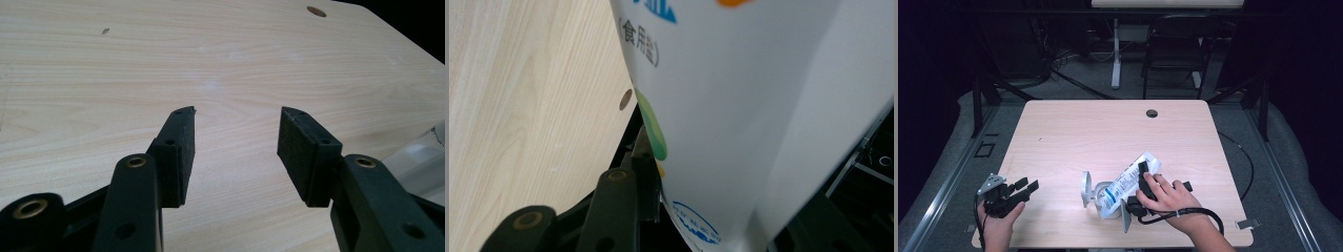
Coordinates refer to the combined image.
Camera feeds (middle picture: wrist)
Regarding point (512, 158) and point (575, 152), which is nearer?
point (512, 158)

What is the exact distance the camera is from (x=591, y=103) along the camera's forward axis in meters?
0.339

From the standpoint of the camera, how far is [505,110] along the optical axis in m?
0.200

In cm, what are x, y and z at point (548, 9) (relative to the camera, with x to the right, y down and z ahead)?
(-10.4, -9.9, 19.2)

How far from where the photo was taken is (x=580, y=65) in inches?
10.69

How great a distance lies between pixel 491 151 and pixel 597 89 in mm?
162

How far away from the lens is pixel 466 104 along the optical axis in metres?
0.165

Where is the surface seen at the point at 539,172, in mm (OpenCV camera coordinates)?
(-170, 60, 295)

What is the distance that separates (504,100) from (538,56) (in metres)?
0.048

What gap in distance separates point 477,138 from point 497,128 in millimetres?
17

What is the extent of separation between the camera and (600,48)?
294 mm

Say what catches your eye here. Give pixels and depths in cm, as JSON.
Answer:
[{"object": "pouch", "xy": [743, 105], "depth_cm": 5.0}]

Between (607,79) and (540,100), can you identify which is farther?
(607,79)

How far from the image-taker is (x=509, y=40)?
6.79 inches

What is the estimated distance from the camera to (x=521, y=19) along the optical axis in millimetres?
174

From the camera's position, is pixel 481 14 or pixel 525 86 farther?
pixel 525 86

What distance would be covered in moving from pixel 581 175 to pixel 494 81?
290mm

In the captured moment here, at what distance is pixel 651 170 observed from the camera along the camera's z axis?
0.085 metres
